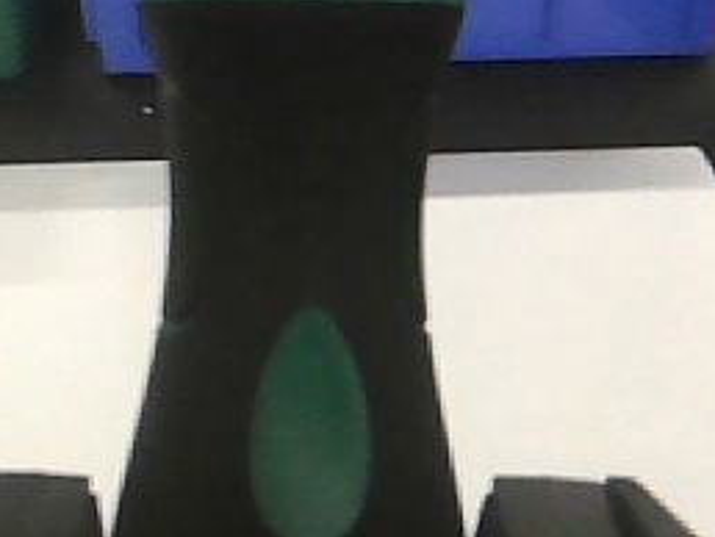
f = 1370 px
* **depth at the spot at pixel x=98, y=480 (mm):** 661
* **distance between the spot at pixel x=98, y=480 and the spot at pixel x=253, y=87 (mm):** 588
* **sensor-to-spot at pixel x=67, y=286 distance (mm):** 811
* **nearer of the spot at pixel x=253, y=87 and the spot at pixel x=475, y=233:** spot at pixel x=253, y=87
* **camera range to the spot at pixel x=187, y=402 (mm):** 97
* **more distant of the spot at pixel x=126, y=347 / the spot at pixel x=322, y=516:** spot at pixel x=126, y=347
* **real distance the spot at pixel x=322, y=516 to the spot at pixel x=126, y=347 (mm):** 677
